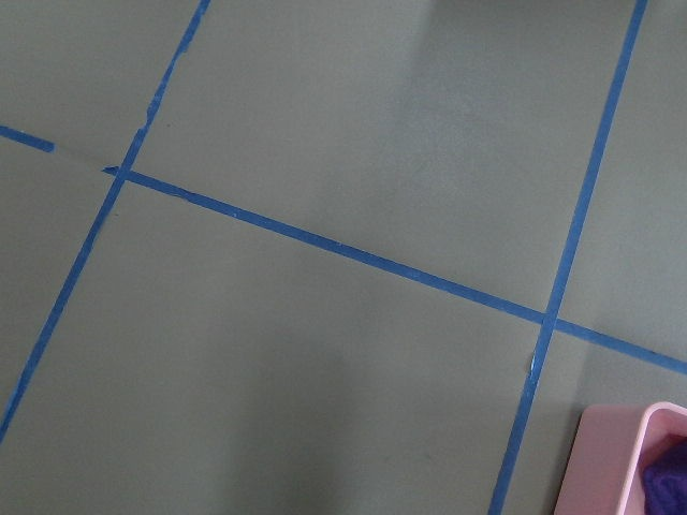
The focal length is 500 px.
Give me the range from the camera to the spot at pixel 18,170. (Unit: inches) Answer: 18.0 inches
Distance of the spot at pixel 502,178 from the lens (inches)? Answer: 17.6 inches
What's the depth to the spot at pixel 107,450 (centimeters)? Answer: 41.0 centimeters
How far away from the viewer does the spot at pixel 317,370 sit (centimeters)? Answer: 41.9 centimeters
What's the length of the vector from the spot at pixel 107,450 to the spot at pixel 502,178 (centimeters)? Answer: 41.1 centimeters
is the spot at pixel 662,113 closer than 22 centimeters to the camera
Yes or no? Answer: no
